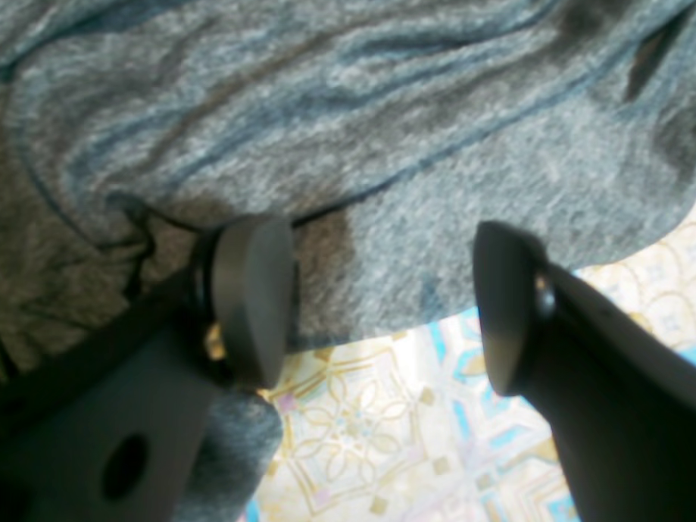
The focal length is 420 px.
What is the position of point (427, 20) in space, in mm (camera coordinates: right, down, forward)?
(32, -95, 162)

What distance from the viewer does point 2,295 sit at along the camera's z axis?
0.131 meters

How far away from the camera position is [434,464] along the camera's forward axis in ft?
0.589

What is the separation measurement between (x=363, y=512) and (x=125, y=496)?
0.134 meters

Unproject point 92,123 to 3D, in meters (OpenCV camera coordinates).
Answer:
(-0.080, -0.043, 0.137)

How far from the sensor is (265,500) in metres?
0.167

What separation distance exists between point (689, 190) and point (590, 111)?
5.6 centimetres

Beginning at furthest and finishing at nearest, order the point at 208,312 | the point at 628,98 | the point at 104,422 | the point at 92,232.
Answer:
the point at 628,98 → the point at 92,232 → the point at 208,312 → the point at 104,422

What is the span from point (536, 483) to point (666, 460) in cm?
16.2

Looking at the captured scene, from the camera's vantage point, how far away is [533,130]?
0.576ft

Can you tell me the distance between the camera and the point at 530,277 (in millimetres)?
80

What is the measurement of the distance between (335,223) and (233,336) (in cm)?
8.5

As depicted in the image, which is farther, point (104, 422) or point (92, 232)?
point (92, 232)

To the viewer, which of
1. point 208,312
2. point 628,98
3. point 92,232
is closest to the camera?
point 208,312

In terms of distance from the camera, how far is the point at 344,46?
0.153 meters

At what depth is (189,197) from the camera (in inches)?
5.79

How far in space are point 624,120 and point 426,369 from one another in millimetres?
148

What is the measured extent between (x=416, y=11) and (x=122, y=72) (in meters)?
0.110

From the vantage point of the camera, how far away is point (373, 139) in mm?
160

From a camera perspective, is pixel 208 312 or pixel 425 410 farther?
pixel 425 410

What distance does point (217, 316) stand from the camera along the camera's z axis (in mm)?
84

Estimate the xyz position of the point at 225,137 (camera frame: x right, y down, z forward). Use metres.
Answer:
(-0.041, -0.042, 0.144)
